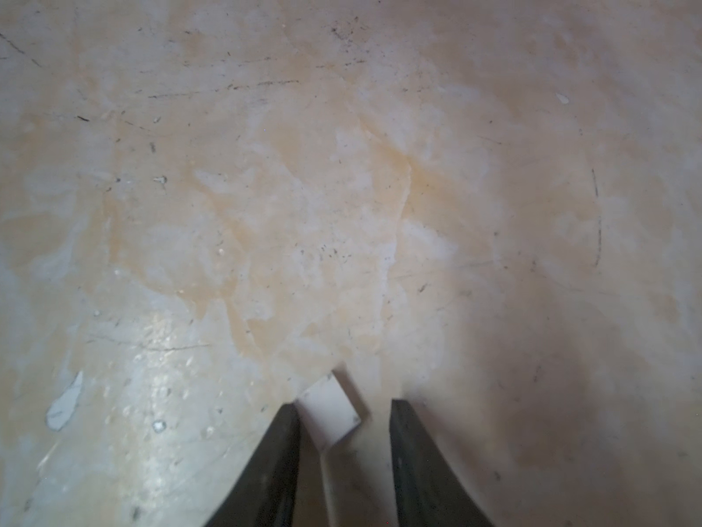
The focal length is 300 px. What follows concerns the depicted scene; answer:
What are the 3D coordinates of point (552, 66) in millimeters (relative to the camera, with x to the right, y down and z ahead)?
(113, -103, 168)

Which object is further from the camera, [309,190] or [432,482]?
[309,190]

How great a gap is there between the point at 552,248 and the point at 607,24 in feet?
0.513

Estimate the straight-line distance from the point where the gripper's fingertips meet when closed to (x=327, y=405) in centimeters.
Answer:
0.8

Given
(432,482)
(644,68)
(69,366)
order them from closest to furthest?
1. (432,482)
2. (69,366)
3. (644,68)

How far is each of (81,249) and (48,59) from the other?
0.105 metres

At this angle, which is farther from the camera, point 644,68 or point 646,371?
point 644,68

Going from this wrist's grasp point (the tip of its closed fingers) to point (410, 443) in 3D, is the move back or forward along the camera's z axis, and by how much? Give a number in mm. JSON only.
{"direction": "back", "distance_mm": 19}

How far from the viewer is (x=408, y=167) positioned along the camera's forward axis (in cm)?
13.8

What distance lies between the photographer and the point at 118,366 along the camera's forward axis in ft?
0.332

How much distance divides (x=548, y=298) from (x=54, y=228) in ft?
0.662

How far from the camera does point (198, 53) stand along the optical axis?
150mm

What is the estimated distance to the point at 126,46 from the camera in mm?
148

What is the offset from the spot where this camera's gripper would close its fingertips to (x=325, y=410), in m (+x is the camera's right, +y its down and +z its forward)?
(-0.006, -0.003, 0.004)

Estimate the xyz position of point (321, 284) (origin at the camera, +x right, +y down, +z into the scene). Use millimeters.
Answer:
(-12, 8, 116)

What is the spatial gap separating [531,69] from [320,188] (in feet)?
0.454

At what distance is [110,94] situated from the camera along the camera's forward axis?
138mm

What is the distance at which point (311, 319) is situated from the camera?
112 mm

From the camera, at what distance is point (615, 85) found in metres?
0.166

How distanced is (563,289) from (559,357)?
0.026m

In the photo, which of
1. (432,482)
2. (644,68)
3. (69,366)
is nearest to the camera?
(432,482)

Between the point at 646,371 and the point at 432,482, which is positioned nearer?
the point at 432,482

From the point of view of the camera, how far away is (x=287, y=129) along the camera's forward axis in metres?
0.139

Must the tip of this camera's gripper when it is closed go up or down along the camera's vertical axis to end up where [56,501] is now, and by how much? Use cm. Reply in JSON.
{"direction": "down", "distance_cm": 1.8}

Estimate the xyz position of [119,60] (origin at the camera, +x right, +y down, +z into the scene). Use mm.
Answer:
(-119, -96, 145)

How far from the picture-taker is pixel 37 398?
96 millimetres

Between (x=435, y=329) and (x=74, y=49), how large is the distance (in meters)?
0.217
